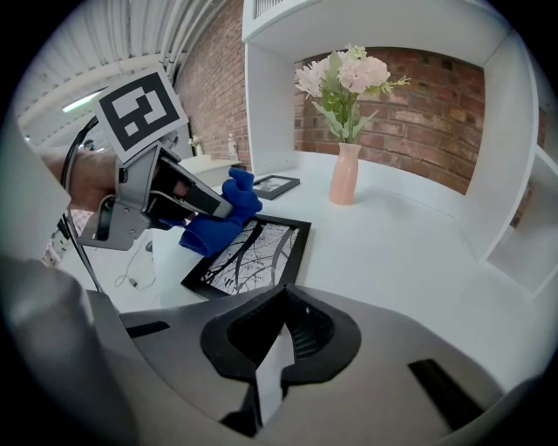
<question>Looking at this photo, what's the depth of pixel <185, 147> in inches? Reply in plain English.</question>
<answer>Looking through the camera, pixel <185, 147> is about 62.0 inches away.</answer>
<question>Looking at this photo, what's the depth of the white desk near <401, 235> in inches? Reply in plain English.</question>
<answer>Looking through the camera, the white desk near <401, 235> is about 7.4 inches away.</answer>
<question>Looking at this photo, what's the depth of pixel <206, 148> in inches? Reply in plain English.</question>
<answer>Looking through the camera, pixel <206, 148> is about 55.5 inches away.</answer>
<question>Looking at this photo, what's the depth of pixel <308, 280> in inches? Reply in plain English.</question>
<answer>Looking through the camera, pixel <308, 280> is about 5.2 inches away.</answer>
